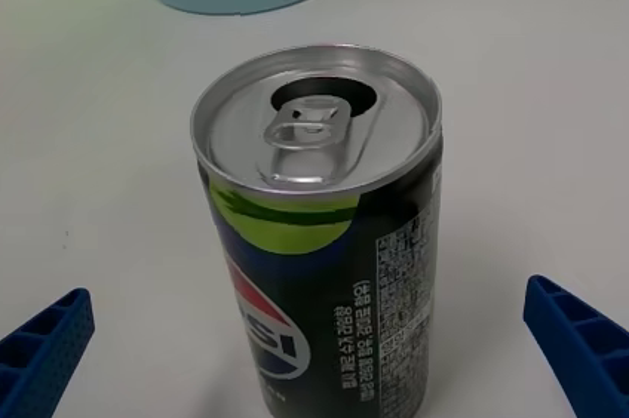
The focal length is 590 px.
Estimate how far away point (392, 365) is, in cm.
14.2
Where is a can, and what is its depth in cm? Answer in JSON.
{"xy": [325, 197], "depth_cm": 10.3}
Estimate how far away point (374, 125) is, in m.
0.119
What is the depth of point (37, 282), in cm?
22.3
